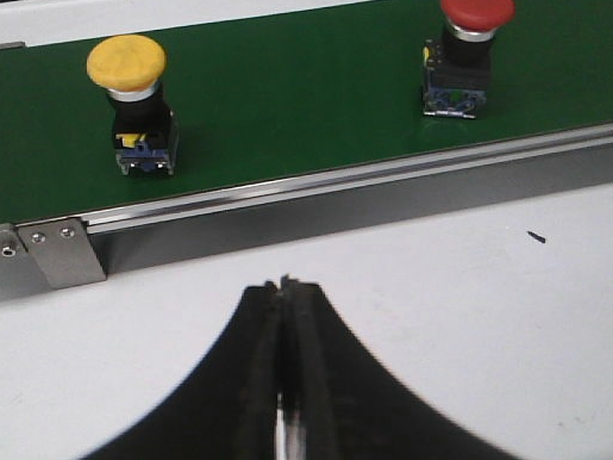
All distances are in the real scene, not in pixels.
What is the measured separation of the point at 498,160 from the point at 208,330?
0.207 m

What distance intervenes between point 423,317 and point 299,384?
0.941 feet

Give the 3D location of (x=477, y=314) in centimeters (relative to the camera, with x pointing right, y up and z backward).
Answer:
(10.5, -5.1, -37.0)

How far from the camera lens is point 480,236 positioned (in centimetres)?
40.2

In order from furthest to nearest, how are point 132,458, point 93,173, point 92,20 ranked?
point 92,20
point 93,173
point 132,458

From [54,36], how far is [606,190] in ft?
1.517

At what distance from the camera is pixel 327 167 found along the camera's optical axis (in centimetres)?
34.1

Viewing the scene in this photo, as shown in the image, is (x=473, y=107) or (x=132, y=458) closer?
(x=132, y=458)

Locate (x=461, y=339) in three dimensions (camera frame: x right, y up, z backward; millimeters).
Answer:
(92, -64, -360)

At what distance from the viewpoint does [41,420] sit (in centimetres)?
32.4

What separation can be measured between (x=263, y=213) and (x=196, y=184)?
0.273 feet

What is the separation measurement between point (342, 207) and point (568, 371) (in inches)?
6.61

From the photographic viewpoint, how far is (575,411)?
0.339 meters

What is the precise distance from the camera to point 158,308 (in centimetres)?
36.3

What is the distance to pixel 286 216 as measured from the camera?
0.405 meters

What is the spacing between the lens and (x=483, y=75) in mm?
342

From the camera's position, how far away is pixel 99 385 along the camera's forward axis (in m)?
0.336

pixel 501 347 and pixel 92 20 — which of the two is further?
pixel 92 20

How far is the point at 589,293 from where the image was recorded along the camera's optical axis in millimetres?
380

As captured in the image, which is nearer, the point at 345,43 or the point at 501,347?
the point at 501,347

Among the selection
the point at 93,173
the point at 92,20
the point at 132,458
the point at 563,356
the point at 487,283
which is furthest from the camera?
the point at 92,20

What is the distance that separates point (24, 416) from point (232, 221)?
169 millimetres

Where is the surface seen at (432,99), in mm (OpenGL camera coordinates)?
(76, 79, -354)
